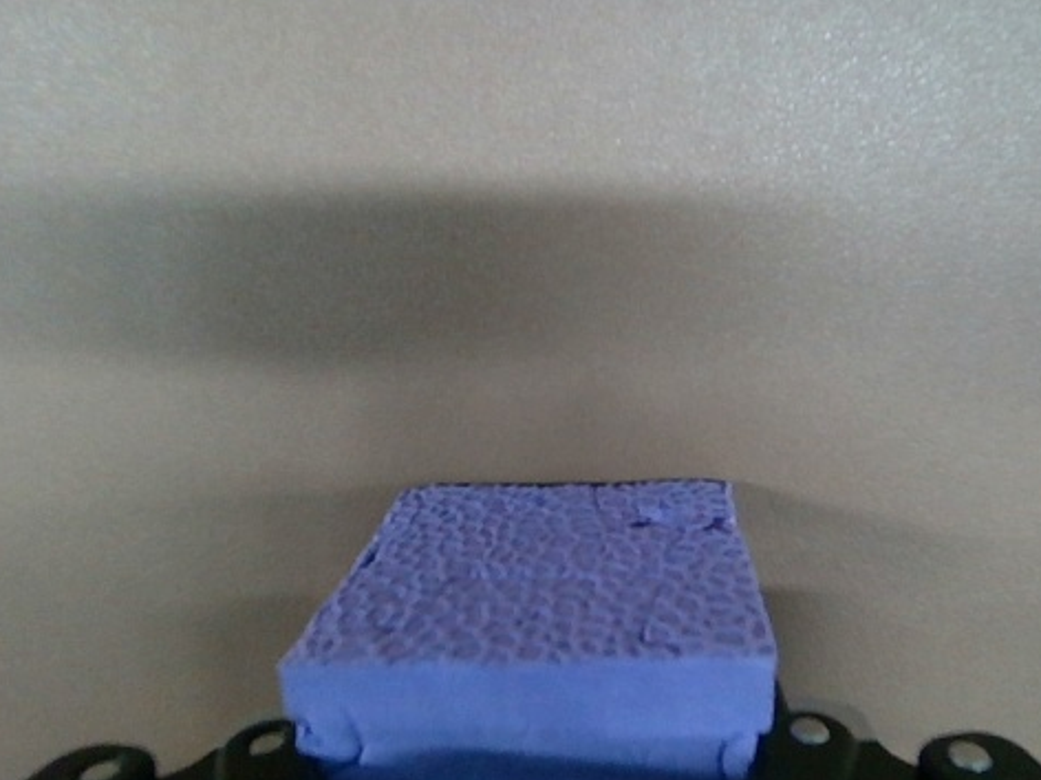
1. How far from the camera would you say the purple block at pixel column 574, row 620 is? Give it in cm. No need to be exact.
The range from the camera to the purple block at pixel column 574, row 620 is 12 cm.
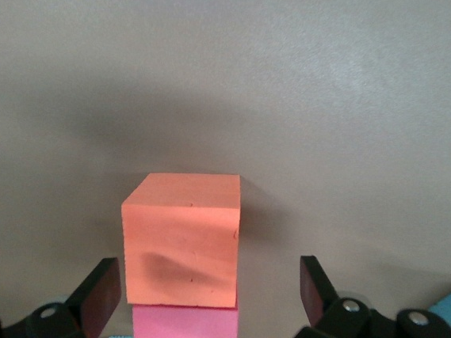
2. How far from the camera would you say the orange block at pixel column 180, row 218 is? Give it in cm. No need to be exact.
The range from the camera to the orange block at pixel column 180, row 218 is 15 cm.
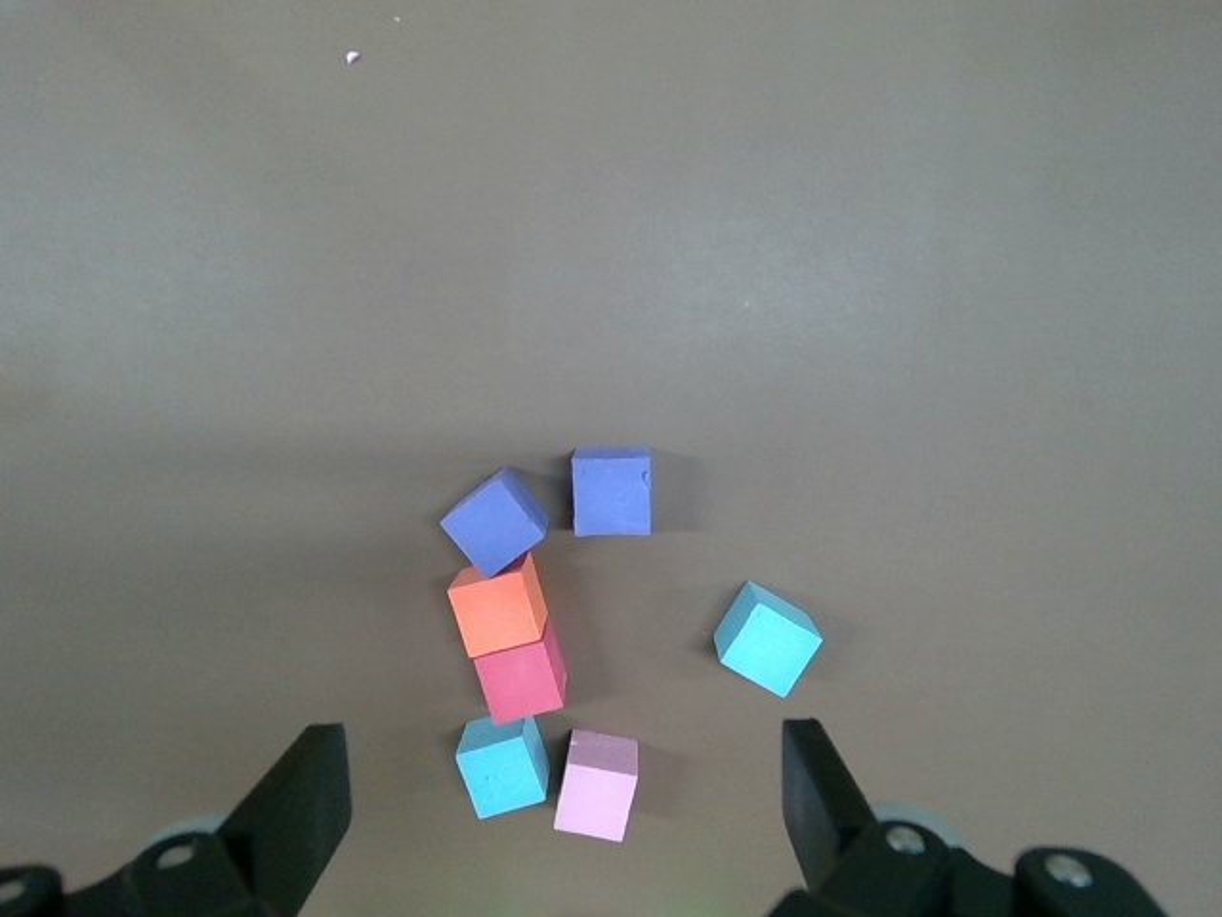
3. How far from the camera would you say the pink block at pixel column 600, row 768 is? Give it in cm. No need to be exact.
The range from the camera to the pink block at pixel column 600, row 768 is 61 cm.
